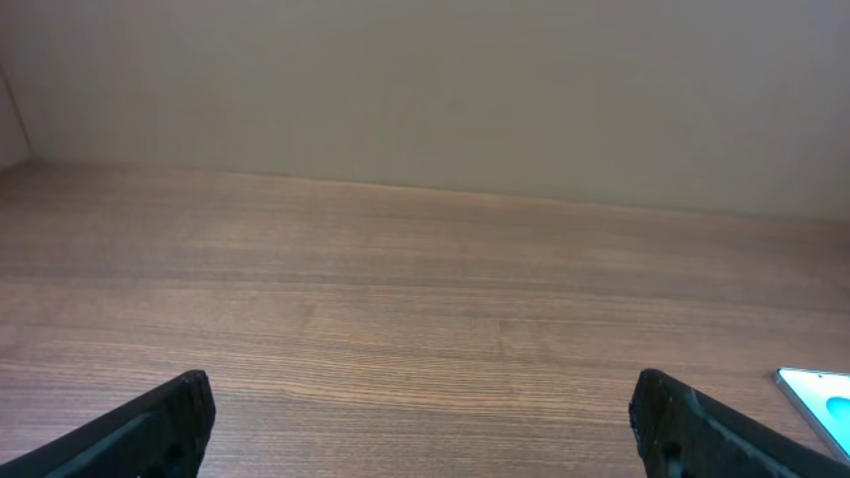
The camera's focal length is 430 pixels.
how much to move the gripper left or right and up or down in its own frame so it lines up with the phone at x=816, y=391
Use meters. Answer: right by 0.304 meters; down by 0.180 meters
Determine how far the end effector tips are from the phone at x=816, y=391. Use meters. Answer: roughly 0.395 meters
